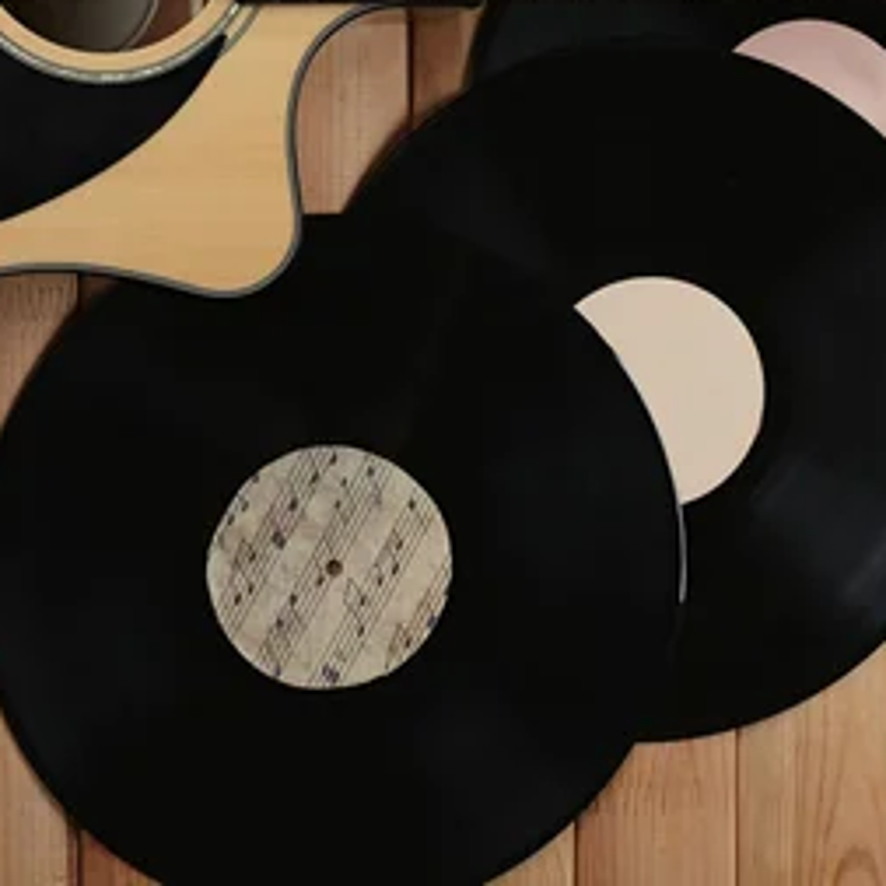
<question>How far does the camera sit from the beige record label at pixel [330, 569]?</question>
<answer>About 45.6 inches.</answer>
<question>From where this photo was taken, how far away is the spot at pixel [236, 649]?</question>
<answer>About 45.4 inches from the camera.</answer>
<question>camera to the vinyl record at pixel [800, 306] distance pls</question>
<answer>Approximately 47.2 inches.</answer>
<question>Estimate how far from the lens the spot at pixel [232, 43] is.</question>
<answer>Estimated at 42.7 inches.</answer>
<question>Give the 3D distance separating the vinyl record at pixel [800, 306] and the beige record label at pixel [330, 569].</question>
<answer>Around 8.7 inches.</answer>
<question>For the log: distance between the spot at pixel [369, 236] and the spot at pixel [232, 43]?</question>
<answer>Roughly 4.5 inches.</answer>
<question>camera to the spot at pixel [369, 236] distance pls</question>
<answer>That's 45.5 inches.</answer>
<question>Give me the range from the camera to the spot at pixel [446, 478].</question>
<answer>I'd say 45.7 inches.</answer>
